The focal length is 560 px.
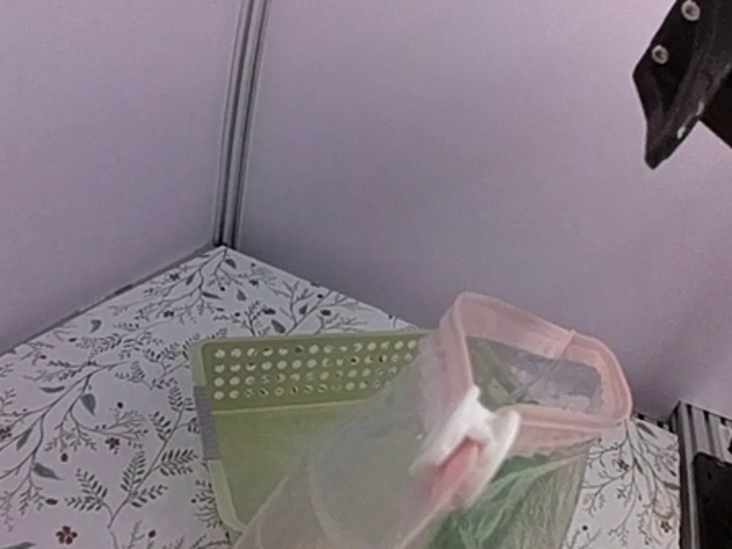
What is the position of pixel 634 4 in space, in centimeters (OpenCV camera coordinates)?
(30.9, -31.9, 54.6)

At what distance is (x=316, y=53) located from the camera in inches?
28.69

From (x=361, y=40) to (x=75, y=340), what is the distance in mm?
513

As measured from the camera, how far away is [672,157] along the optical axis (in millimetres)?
589

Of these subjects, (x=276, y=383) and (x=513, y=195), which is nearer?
(x=276, y=383)

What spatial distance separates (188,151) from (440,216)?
1.174 ft

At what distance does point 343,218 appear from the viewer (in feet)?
2.608

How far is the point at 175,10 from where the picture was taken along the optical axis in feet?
1.986

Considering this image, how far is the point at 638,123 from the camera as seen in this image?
0.593 m

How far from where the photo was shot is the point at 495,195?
697 mm

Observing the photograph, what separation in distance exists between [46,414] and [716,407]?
827 millimetres

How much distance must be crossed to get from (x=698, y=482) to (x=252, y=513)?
1.590 ft

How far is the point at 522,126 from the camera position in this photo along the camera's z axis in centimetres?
65.3

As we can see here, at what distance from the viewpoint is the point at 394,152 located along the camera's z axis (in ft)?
2.405

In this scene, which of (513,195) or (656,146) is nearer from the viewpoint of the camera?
(656,146)

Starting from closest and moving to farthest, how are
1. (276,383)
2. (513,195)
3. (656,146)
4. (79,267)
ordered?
(656,146) → (276,383) → (79,267) → (513,195)

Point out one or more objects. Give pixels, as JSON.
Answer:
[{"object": "zipper", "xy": [530, 324]}]

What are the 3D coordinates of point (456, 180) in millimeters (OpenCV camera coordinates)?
(117, -122, 711)
